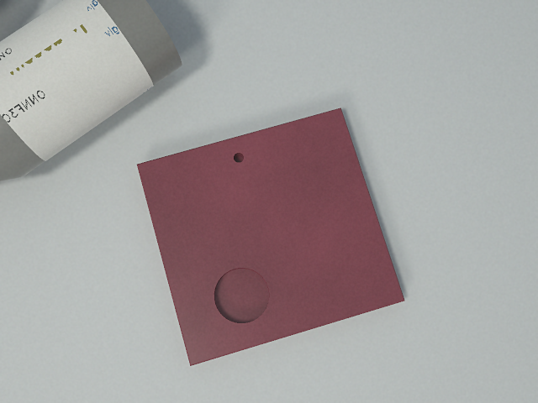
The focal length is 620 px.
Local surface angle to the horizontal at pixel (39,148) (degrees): 73
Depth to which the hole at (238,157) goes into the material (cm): 0.6
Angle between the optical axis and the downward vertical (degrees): 11
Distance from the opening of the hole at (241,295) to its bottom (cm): 0.5
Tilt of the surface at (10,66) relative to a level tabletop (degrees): 6
